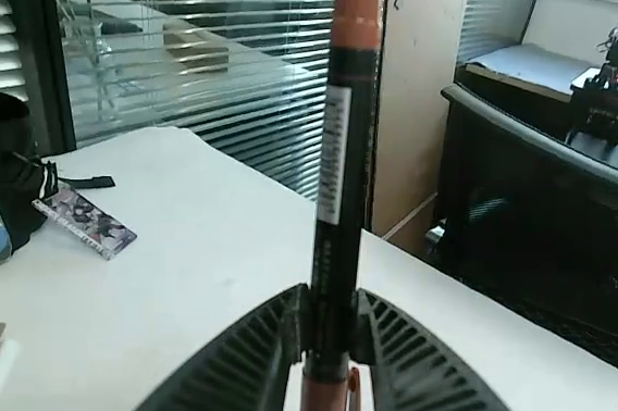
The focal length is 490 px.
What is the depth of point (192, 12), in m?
0.82
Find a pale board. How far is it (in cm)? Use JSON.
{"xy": [419, 101], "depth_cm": 134.9}
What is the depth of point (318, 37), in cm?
107.4
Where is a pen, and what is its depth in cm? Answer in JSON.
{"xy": [346, 122], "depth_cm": 11.8}
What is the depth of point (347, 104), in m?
0.12
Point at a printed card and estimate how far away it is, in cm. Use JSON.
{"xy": [88, 223], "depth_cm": 54.9}
